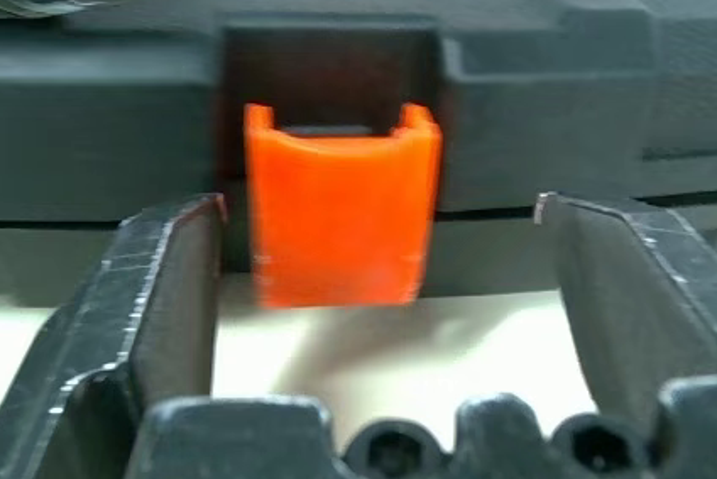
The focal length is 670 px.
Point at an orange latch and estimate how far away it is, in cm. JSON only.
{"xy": [342, 205], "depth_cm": 10.6}
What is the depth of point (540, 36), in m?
0.111
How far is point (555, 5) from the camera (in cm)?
11.7
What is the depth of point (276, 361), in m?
0.133
